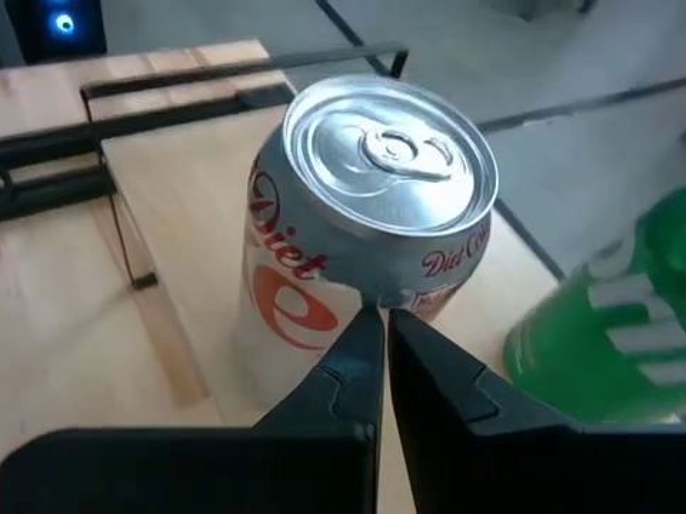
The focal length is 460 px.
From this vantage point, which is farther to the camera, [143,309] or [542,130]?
[542,130]

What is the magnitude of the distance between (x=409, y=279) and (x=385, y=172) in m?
0.029

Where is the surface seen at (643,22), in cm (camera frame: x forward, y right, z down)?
(303.5, 202.4, -157.9)

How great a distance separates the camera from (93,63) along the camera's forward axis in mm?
488

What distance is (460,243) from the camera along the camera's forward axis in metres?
0.120

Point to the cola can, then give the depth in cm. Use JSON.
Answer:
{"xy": [368, 214], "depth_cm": 11.3}

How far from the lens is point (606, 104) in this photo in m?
2.329

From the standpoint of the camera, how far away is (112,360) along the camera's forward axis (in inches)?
12.90

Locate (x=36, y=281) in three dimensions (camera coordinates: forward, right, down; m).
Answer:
(0.347, -0.228, 0.019)

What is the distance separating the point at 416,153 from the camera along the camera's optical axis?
0.421 ft

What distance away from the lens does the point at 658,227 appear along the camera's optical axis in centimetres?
14.3

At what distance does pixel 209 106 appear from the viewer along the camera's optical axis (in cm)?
47.4

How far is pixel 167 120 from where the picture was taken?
17.52 inches

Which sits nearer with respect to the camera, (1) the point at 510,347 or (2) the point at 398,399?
(2) the point at 398,399

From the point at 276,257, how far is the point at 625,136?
8.406 ft

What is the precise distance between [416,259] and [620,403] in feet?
0.362

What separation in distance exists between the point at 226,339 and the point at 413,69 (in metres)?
2.175
